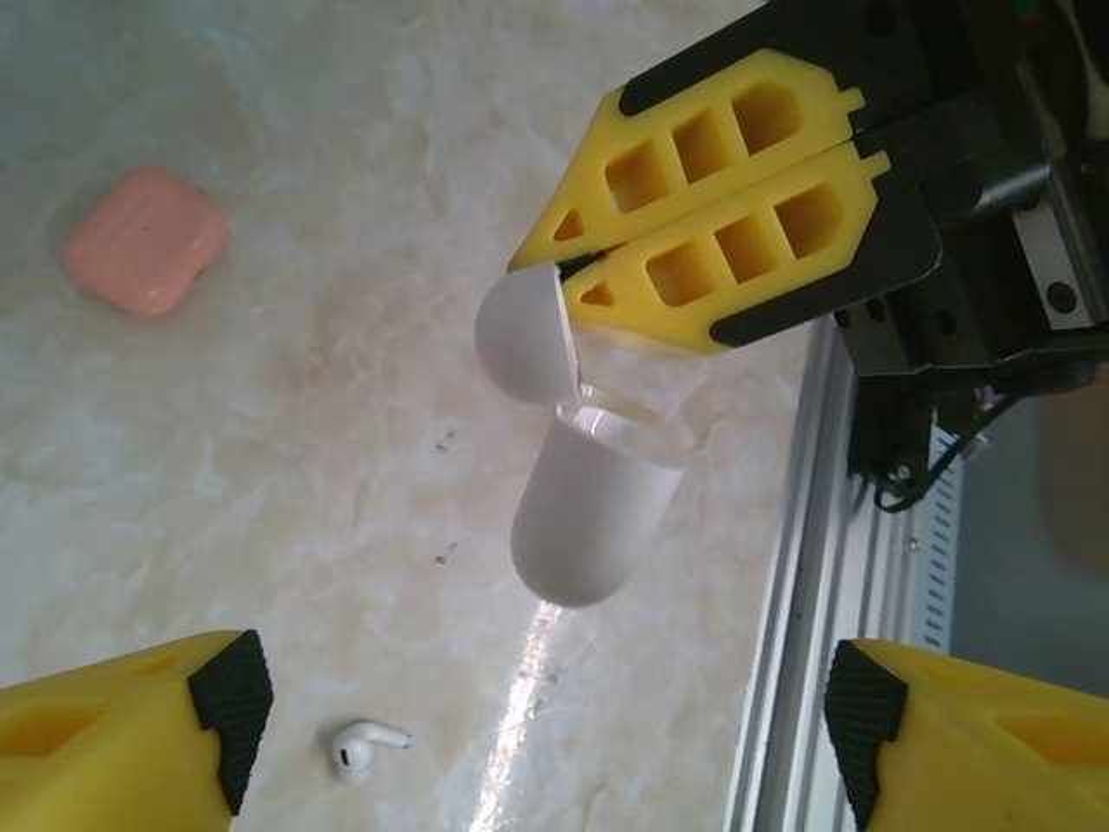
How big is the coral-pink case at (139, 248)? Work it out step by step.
Actual size ≈ 6.0 cm
Endpoints: (99, 297), (192, 185)
Apparent size = √((192 − 99)² + (297 − 185)²) = 146 px
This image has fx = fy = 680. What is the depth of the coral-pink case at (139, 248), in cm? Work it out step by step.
Depth = focal length × actual size / apparent size = 680 × 6.0 / 146 = 27.9 cm
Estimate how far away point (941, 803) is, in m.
0.07
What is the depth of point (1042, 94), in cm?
11.3
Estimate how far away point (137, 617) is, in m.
0.26
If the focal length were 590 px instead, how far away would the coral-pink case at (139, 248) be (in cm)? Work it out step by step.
Depth = focal length × actual size / apparent size = 590 × 6.0 / 146 = 24.2 cm
